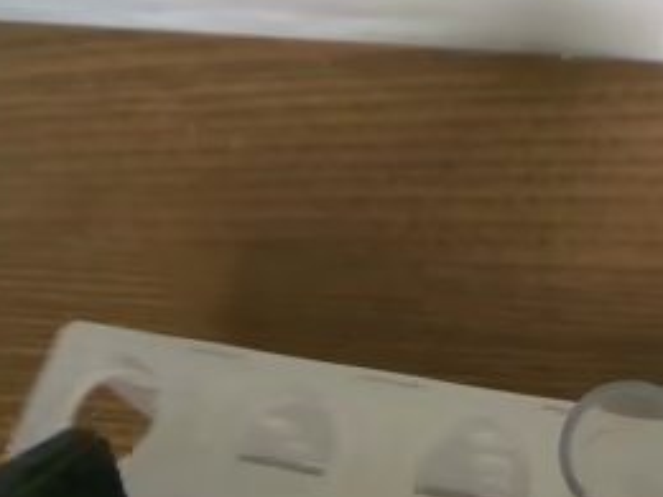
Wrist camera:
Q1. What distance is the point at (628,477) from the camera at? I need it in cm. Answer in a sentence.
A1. The picture puts the point at (628,477) at a depth of 13.1 cm.

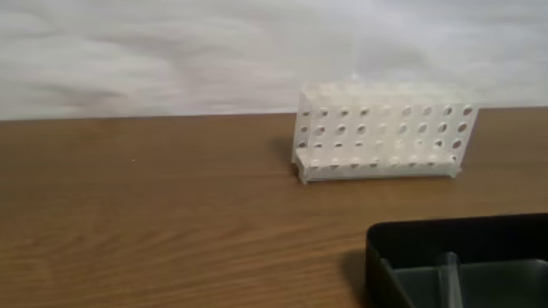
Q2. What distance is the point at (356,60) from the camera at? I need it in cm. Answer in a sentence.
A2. The picture puts the point at (356,60) at a depth of 65.4 cm.

